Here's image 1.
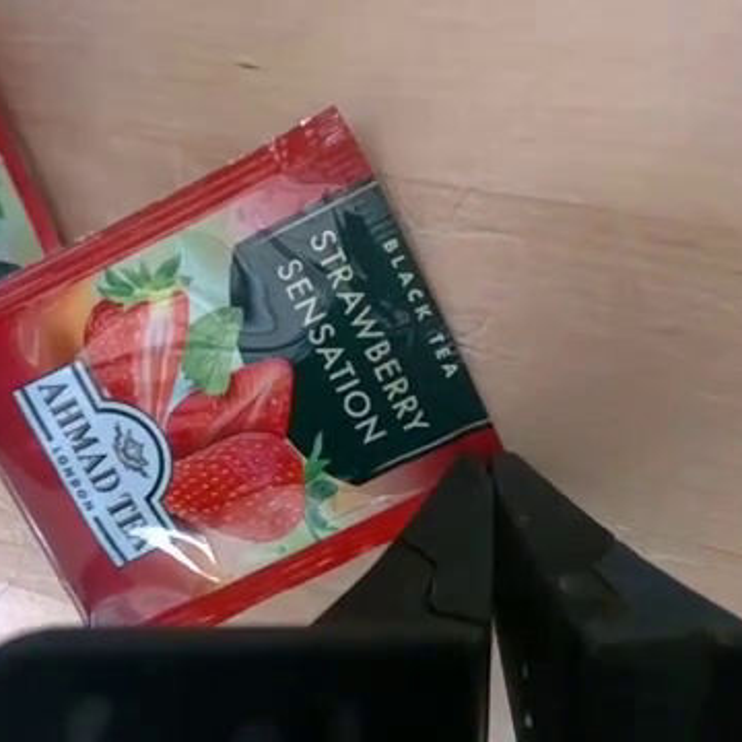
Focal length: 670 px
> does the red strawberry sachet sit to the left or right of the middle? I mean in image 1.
left
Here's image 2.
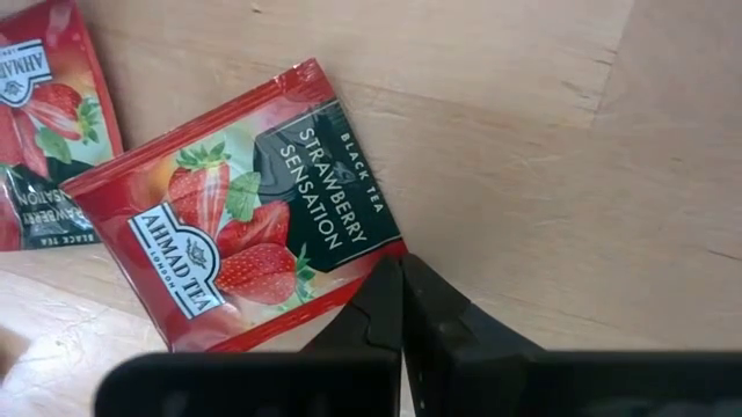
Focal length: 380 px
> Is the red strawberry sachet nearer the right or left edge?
left
